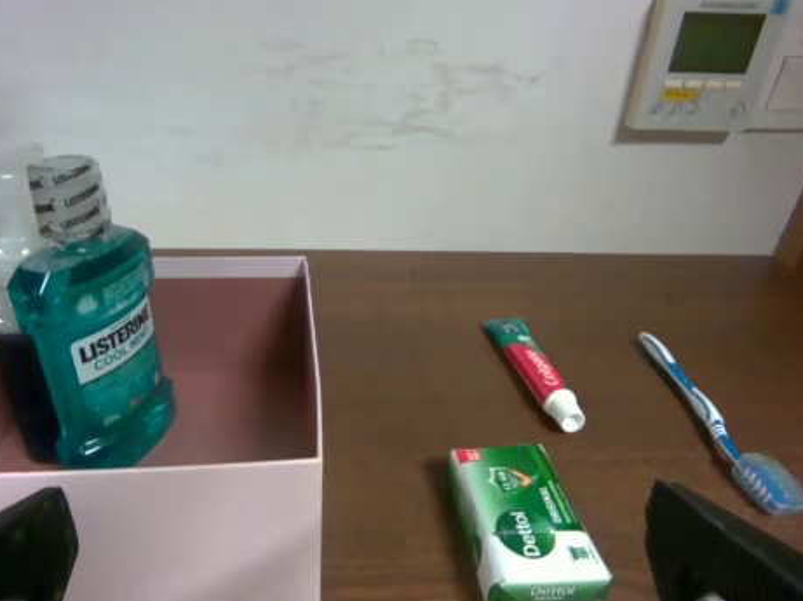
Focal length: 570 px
From the camera's view, is it untrue that the mouthwash bottle at pixel 80,284 is not to the left of the toothbrush at pixel 774,488?
Yes
For a vector drawn from the toothbrush at pixel 774,488 to the toothpaste tube at pixel 507,330 in image coordinates, does its horizontal component point left or right?
Left
When swapping the toothpaste tube at pixel 507,330 and the mouthwash bottle at pixel 80,284, which object travels toward the left of the frame: the toothpaste tube at pixel 507,330 or the mouthwash bottle at pixel 80,284?
The toothpaste tube
